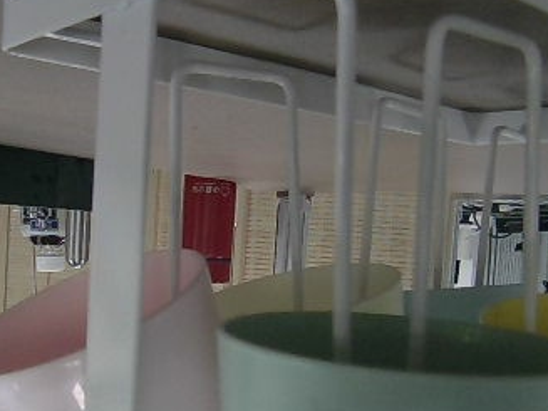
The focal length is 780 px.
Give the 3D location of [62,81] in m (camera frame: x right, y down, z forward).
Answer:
(-0.090, -0.053, 0.331)

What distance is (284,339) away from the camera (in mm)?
169

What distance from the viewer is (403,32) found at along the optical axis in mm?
235

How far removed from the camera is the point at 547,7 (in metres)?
0.150

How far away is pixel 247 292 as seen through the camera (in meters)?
0.283

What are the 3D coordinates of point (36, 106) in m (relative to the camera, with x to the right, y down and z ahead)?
(-0.125, -0.052, 0.405)

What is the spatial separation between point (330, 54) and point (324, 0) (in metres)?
0.059

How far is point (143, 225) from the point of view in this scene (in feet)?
0.512

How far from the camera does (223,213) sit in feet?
3.085

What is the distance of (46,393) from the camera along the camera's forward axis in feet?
0.586

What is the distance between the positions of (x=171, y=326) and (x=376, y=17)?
0.100 meters

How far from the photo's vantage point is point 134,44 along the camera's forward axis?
160 mm

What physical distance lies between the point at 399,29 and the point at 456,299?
126 mm

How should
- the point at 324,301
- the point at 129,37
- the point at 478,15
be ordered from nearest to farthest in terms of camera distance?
1. the point at 129,37
2. the point at 478,15
3. the point at 324,301

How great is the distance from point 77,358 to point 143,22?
0.077m

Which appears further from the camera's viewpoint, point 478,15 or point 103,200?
point 478,15

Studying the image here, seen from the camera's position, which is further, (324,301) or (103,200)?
(324,301)

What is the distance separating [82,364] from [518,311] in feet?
0.394

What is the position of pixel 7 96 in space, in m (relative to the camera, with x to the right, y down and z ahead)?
(-0.130, -0.054, 0.378)

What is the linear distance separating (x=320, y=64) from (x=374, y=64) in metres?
0.018

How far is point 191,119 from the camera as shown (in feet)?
1.401

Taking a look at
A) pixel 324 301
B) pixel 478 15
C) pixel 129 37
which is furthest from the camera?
pixel 324 301
